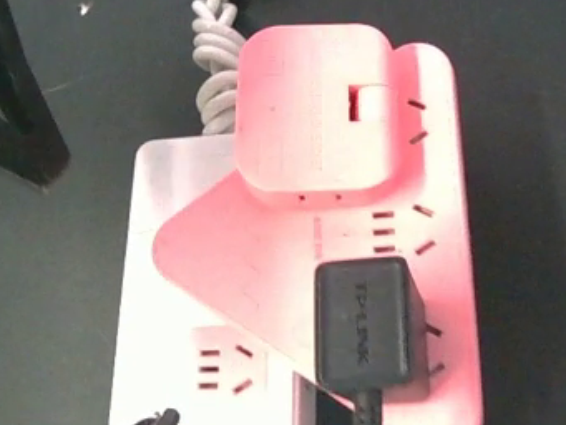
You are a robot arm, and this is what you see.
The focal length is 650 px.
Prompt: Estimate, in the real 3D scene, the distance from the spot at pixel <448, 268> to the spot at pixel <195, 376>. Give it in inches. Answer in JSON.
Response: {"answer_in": 4.4}

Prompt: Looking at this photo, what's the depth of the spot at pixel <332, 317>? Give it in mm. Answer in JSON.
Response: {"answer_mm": 171}

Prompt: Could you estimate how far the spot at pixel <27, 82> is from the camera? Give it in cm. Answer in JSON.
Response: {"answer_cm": 20.1}

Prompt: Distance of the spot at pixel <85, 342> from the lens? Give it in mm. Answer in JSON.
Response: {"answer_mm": 314}

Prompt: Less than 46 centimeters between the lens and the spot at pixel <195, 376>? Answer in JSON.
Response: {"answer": true}

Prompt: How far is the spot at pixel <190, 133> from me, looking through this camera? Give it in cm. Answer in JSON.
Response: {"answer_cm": 33.4}

